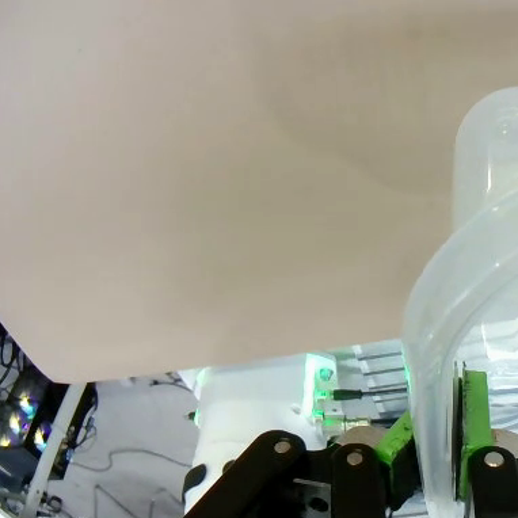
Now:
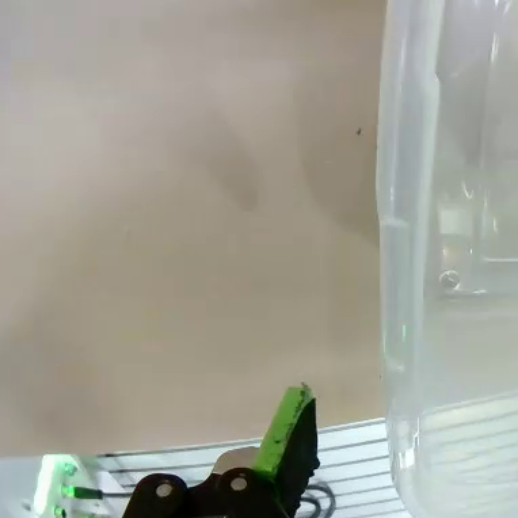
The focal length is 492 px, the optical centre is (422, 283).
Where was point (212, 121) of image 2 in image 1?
out of view
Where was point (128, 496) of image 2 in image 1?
[381, 395]
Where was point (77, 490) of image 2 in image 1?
[336, 392]
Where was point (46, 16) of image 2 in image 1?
out of view
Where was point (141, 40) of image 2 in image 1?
out of view
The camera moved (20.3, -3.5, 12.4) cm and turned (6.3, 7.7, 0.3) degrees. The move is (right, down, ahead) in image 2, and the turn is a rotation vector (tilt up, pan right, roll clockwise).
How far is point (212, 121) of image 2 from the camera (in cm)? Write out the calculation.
Same point in image 1: out of view, so can't triangulate
Estimated depth: about 16.1 cm
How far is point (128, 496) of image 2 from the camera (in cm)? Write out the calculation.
Same point in image 1: (381, 395)
Lens distortion: too large to triangulate
Estimated depth: about 44.9 cm
